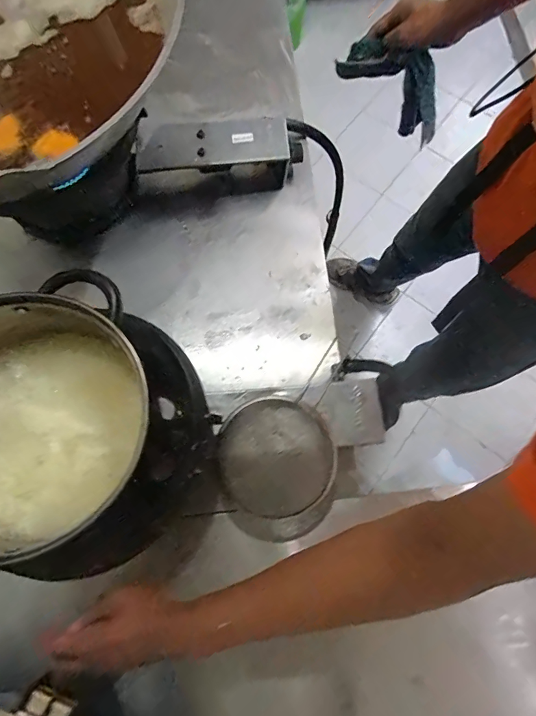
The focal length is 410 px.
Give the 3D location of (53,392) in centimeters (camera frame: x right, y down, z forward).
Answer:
(-23.4, 3.7, 44.2)

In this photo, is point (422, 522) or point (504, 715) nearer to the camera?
point (422, 522)

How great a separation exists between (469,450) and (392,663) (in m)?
0.881

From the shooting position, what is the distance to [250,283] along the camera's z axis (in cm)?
66.7

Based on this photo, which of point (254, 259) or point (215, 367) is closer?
point (215, 367)

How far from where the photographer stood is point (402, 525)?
1.118 feet

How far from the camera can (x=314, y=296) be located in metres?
0.652

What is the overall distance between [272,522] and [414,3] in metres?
0.762

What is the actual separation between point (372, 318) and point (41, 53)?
1.203 m

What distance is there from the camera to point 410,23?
0.602 m

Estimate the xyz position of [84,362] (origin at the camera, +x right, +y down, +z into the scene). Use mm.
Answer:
(-206, 5, 454)

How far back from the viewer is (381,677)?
549 mm

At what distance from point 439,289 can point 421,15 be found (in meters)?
0.907

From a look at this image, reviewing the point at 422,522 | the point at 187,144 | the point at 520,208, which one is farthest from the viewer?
the point at 187,144

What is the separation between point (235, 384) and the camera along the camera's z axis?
0.614 m

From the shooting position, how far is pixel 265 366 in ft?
2.053

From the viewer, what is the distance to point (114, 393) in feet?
1.481

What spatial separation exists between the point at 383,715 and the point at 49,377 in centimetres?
59.3

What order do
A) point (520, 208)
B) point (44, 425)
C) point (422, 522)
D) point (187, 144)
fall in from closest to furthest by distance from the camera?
point (422, 522) < point (44, 425) < point (520, 208) < point (187, 144)

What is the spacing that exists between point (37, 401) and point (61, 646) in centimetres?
24.8

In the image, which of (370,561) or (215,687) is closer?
(370,561)

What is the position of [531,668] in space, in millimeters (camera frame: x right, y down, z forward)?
(358, 421, 551)

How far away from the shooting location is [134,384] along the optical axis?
45.6cm
